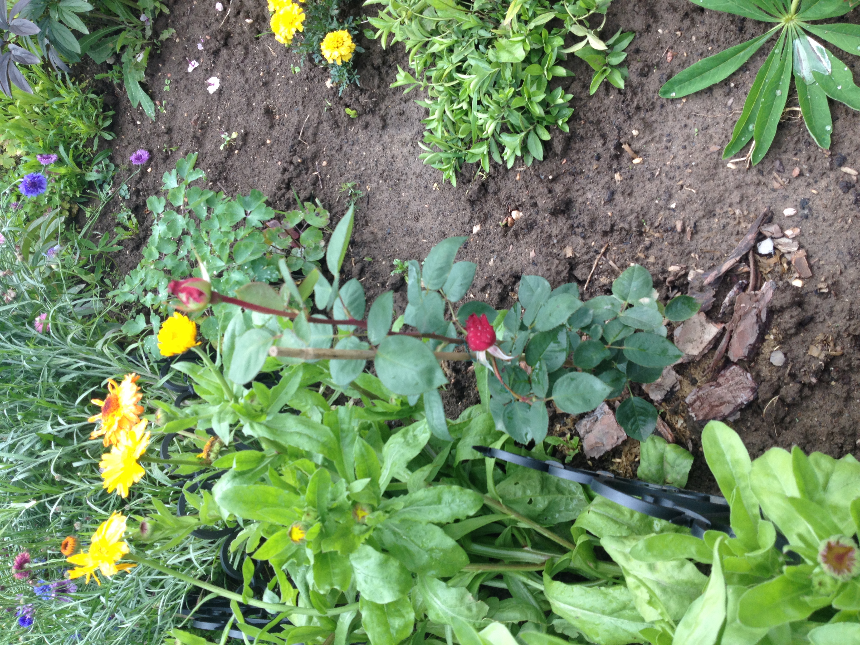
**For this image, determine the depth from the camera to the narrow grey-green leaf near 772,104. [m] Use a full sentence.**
Relative to the camera, the narrow grey-green leaf near 772,104 sits at a depth of 0.631m.

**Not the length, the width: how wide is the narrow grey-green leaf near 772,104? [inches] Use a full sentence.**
The narrow grey-green leaf near 772,104 is approximately 0.8in in width.

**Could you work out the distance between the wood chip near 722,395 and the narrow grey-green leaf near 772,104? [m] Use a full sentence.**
The 3D distance between the wood chip near 722,395 and the narrow grey-green leaf near 772,104 comes to 0.266m.

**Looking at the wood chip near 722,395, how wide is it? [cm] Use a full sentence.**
From the image, the width of the wood chip near 722,395 is estimated at 3.4cm.

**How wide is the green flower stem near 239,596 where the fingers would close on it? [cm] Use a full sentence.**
Width-wise, the green flower stem near 239,596 comes in at 0.6cm.

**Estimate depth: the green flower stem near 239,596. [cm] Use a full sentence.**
The camera is separated from the green flower stem near 239,596 by 56.1cm.

